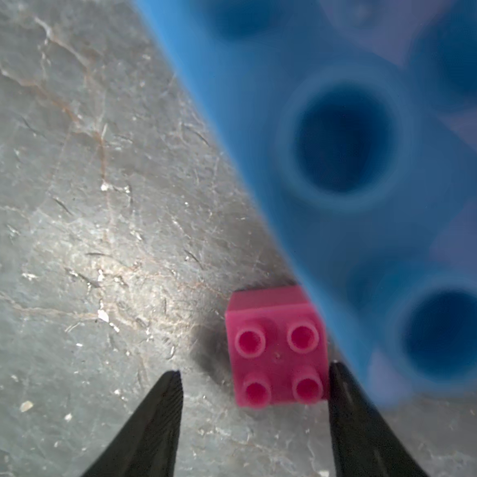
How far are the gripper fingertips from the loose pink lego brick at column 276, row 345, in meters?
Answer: The gap is 0.022 m.
